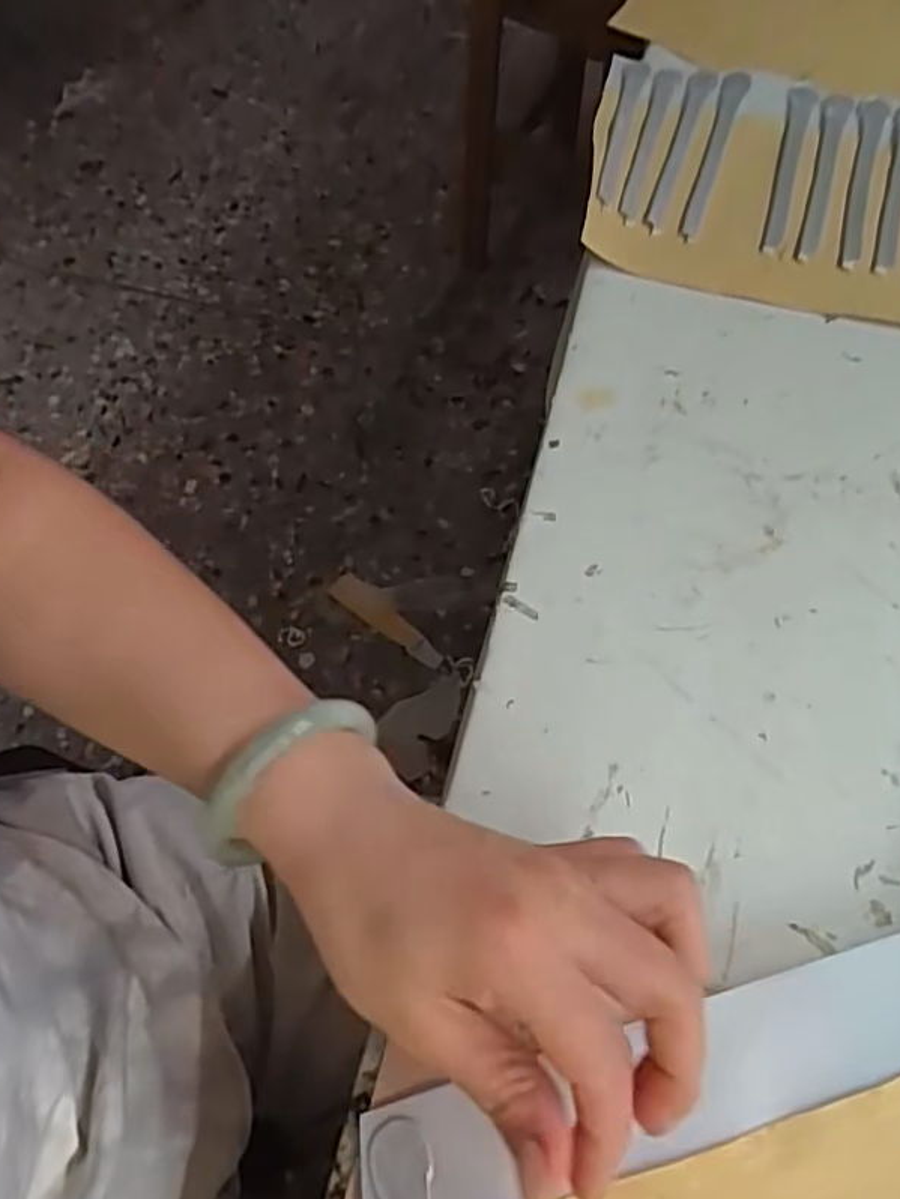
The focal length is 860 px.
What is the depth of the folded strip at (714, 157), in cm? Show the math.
Edge pixels: (739, 73), (684, 239)
Real size ≈ 10.7 cm
Size in the image = √((739 - 684)² + (239 - 73)²) = 175 px
Distance = focal length · real size / size in the image = 860 · 10.7 / 175 = 52.6 cm
